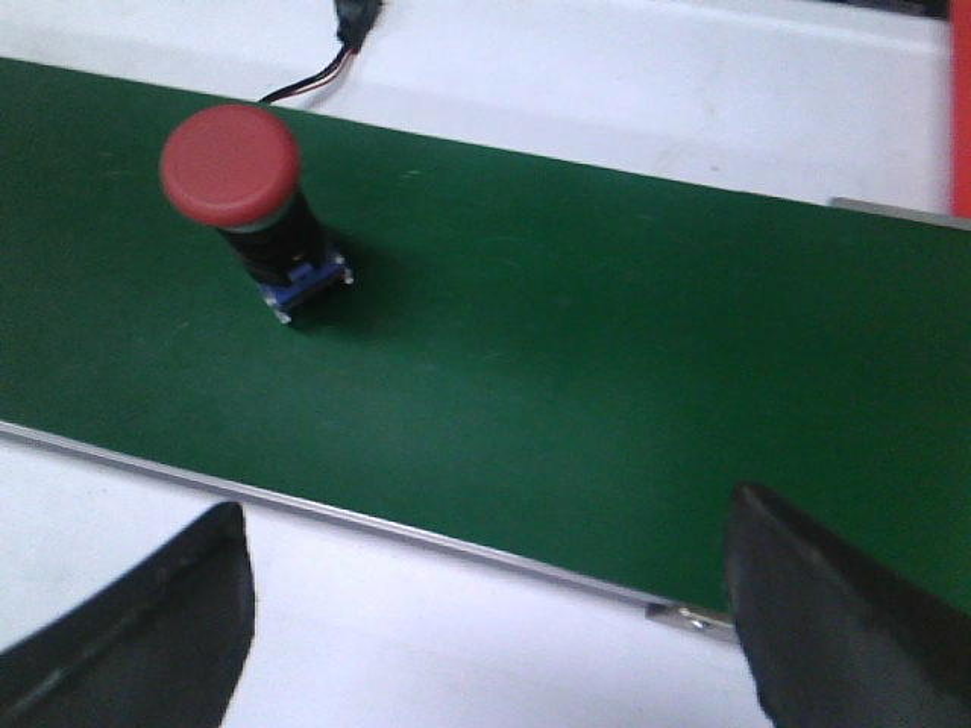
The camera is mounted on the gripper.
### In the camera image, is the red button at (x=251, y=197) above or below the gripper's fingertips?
above

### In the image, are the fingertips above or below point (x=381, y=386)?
below

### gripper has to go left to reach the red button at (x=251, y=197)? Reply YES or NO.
YES

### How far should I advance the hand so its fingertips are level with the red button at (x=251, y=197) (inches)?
3.7

